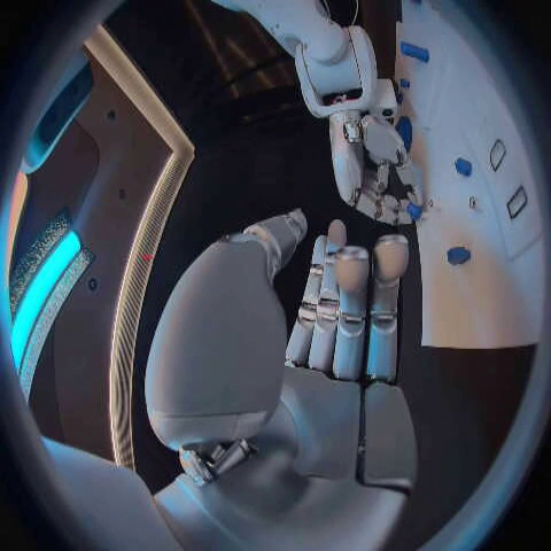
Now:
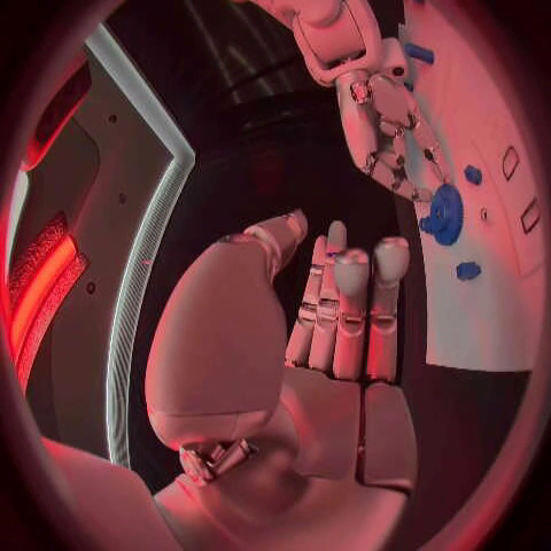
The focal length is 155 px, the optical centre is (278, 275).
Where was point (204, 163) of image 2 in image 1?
[204, 157]
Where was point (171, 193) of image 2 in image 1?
[171, 187]
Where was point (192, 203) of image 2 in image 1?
[192, 197]
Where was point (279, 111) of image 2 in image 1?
[278, 104]
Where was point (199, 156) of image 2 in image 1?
[198, 150]
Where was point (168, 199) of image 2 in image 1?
[168, 193]
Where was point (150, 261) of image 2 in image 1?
[151, 256]
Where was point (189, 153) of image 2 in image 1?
[189, 147]
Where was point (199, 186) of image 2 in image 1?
[199, 180]
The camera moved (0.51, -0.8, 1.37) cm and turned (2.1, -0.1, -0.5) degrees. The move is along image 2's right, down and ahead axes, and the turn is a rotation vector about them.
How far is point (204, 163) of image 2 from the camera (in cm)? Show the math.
Match in image 1: (204, 157)
Lens distortion: too large to triangulate
Depth by eye ≈ 130.3 cm
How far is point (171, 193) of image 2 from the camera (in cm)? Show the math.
Match in image 1: (171, 187)
Lens distortion: too large to triangulate
Depth by eye ≈ 119.3 cm
